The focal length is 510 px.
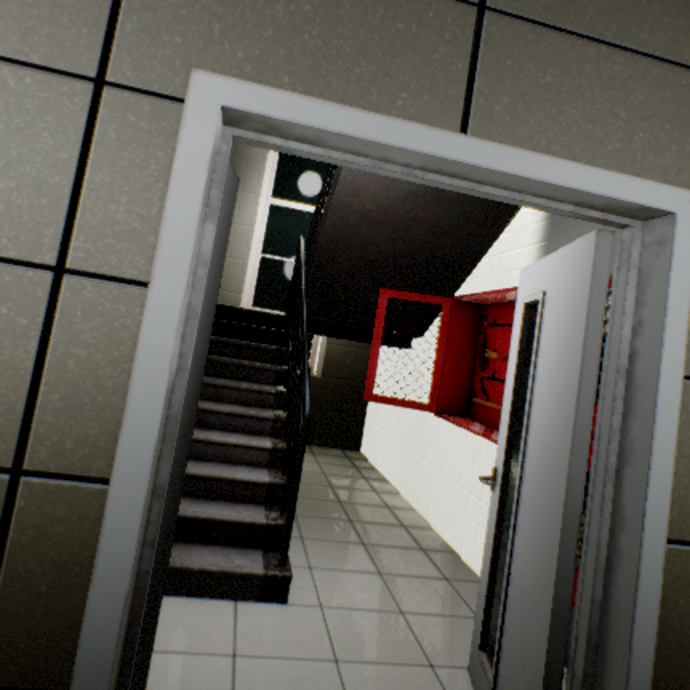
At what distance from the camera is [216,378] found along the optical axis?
462cm

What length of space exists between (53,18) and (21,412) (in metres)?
1.00

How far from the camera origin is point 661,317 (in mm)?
1560

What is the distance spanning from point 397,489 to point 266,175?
15.4ft

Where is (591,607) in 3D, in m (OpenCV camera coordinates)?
(0.76, 0.80, 1.68)

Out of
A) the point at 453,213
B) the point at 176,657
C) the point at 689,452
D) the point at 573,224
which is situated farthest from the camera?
the point at 453,213

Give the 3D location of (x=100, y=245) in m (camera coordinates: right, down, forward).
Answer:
(-0.62, -0.26, 1.28)

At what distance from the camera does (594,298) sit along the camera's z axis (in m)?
1.80

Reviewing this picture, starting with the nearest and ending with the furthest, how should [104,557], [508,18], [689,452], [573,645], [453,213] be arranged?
1. [104,557]
2. [508,18]
3. [689,452]
4. [573,645]
5. [453,213]

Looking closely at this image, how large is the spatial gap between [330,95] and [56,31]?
72 cm

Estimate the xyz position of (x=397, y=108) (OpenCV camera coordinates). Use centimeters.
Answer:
(15, -69, 142)

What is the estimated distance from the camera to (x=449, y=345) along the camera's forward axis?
4476 mm

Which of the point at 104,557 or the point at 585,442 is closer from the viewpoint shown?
the point at 104,557

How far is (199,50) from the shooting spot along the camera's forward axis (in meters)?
1.31

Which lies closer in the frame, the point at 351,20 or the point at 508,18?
the point at 351,20

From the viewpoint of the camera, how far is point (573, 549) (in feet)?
5.92

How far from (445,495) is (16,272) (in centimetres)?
420

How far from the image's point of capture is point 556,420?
1970 mm

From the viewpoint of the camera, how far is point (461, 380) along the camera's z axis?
4508 millimetres

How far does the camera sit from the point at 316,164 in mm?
7731

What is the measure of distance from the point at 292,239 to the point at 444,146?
21.3ft

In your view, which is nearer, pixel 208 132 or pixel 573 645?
pixel 208 132

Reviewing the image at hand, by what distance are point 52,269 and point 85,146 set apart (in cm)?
33
